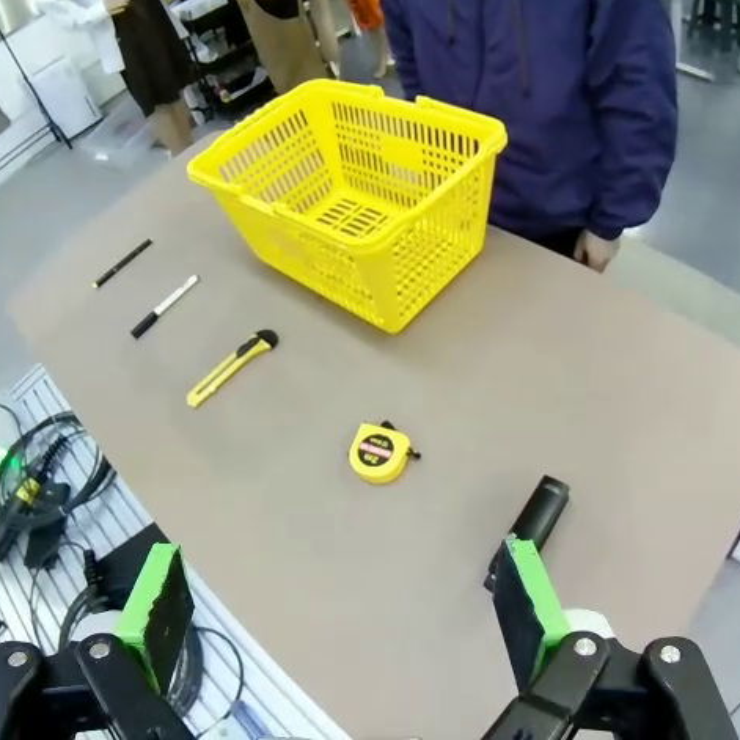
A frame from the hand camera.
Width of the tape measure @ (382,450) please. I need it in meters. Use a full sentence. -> The tape measure @ (382,450) measures 0.065 meters across.
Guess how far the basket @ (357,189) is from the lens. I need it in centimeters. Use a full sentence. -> Measured from the camera, the basket @ (357,189) is 86.8 centimeters away.
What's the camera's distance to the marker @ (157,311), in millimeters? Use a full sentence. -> The z-distance from the camera to the marker @ (157,311) is 839 millimeters.
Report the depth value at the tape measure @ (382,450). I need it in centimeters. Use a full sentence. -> From the viewpoint of this photo, the tape measure @ (382,450) is 59.2 centimeters away.
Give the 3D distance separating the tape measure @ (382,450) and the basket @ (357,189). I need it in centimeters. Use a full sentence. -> The Euclidean distance from the tape measure @ (382,450) to the basket @ (357,189) measures 46.3 centimeters.
